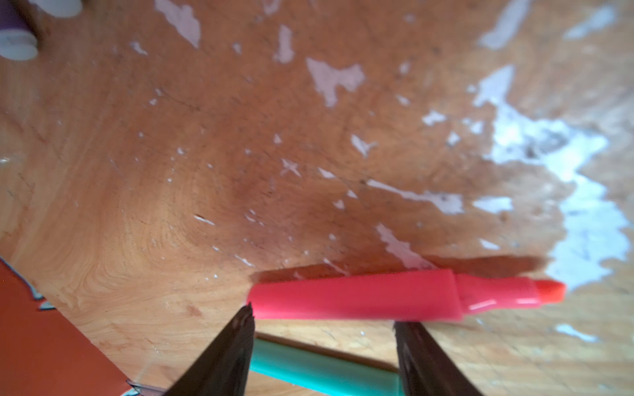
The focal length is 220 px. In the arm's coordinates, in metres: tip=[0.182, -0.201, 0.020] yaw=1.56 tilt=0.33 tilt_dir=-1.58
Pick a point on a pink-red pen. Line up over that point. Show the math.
Pink-red pen: at (357, 301)
Spot straight below the gripper: (322, 314)
Gap right in the image ≈ 0.014 m
Gap up in the image ≈ 0.011 m
Image right, in the arm's axes = (cos(yaw), sin(yaw)) = (cos(1.56), sin(1.56)) = (0.011, 1.000)
Image up, in the arm's axes = (-sin(yaw), cos(yaw)) = (-1.000, 0.011)
Move = gap right × image right + gap up × image up = 0.014 × (0.011, 1.000) + 0.011 × (-1.000, 0.011) = (-0.011, 0.014) m
Goal = tip + move = (0.182, -0.201) + (-0.011, 0.014) = (0.171, -0.187) m
Length of the move = √((-0.011)² + 0.014²) = 0.018 m
Already lined up (within 0.02 m)? 0.018 < 0.02, so yes
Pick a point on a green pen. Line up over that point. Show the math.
Green pen: at (322, 372)
Spot straight below the gripper: (322, 314)
Gap right in the image ≈ -0.001 m
Gap up in the image ≈ -0.050 m
Image right, in the arm's axes = (cos(yaw), sin(yaw)) = (cos(1.56), sin(1.56)) = (0.011, 1.000)
Image up, in the arm's axes = (-sin(yaw), cos(yaw)) = (-1.000, 0.011)
Move = gap right × image right + gap up × image up = -0.001 × (0.011, 1.000) + (-0.050) × (-1.000, 0.011) = (0.050, -0.002) m
Goal = tip + move = (0.182, -0.201) + (0.050, -0.002) = (0.232, -0.203) m
Length of the move = √(0.050² + (-0.002)²) = 0.050 m
Already lined up (within 0.02 m)? 0.050 ≥ 0.02, so no
